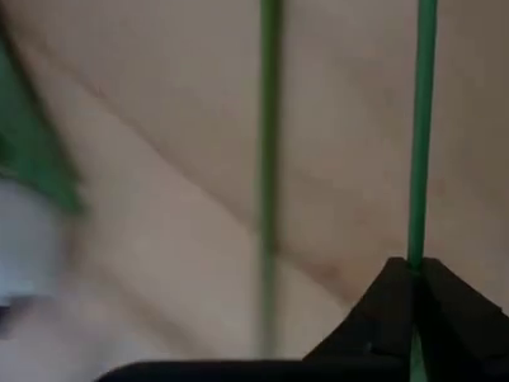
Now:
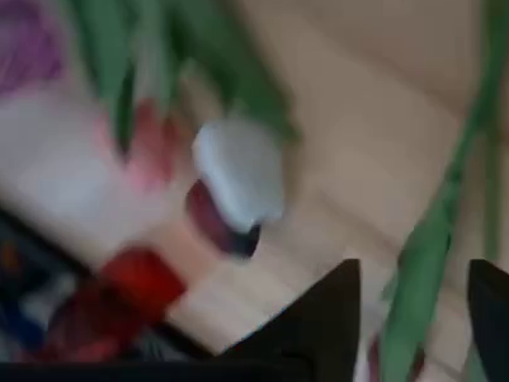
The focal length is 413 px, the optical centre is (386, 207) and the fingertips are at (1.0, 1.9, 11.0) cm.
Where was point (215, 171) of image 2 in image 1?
out of view
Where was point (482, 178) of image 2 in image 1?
[262, 278]
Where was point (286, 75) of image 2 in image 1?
[79, 149]
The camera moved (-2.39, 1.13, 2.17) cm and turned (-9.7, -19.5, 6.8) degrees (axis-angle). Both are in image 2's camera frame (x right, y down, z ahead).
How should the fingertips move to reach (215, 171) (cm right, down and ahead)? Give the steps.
In image 1: out of view, so can't triangulate
Depth ≈ 16.5 cm
Right of the camera = (x − centre x) × depth / focal length = (215 − 386) × 16.5 / 413 = -6.8 cm
Down from the camera = (y − centre y) × depth / focal length = (171 − 207) × 16.5 / 413 = -1.4 cm
From the fingertips = (right, down, depth) − fingertips = (-6.8, -1.4, 16.5) − (1.0, 1.9, 11.0) = (-7.8, -3.3, 5.5) cm
Between the fingers? no
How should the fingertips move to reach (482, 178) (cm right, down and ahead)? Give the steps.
In image 1: (262, 278)
Lens distortion: small
Without the rotation = (262, 278) rotated by (9.7, 19.5, -6.8) degrees = (412, 211)
Parallax in x = 412 − 482 = -70 px
Pixels from centre = 412 − 386 = 26 px
Depth = (focal length × move right − pixels from centre × move ahead) / parallax = (413 × (-2.39) − 26 × 2.17) / (-70) = (-987.07 − 56.42) / (-70) = -1043.49 / (-70) = 14.9 cm
Right of the camera = (x − centre x) × depth / focal length = (482 − 386) × 14.9 / 413 = 3.5 cm
Down from the camera = (y − centre y) × depth / focal length = (178 − 207) × 14.9 / 413 = -1.0 cm
From the fingertips = (right, down, depth) − fingertips = (3.5, -1.0, 14.9) − (1.0, 1.9, 11.0) = (2.5, -2.9, 3.9) cm
Between the fingers? no
